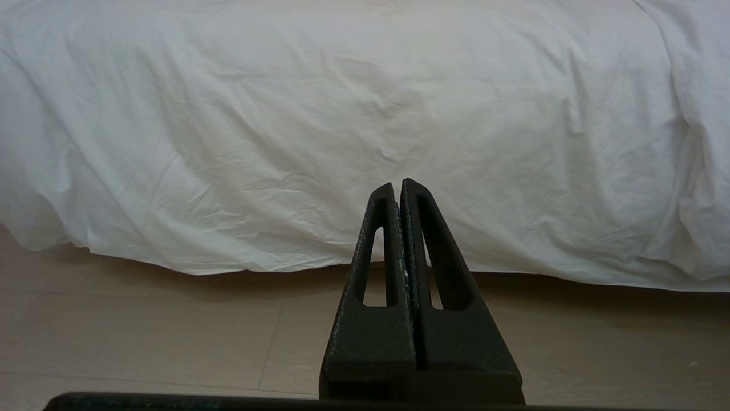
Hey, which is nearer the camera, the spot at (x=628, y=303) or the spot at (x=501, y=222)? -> spot at (x=501, y=222)
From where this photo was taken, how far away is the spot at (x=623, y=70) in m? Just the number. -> 0.536
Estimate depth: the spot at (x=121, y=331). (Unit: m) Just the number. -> 0.814
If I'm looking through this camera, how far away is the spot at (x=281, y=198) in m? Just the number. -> 0.629
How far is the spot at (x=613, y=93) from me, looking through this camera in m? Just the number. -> 0.540
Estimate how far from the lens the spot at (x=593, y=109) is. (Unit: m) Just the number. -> 0.546
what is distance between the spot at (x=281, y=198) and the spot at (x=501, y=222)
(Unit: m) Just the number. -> 0.367
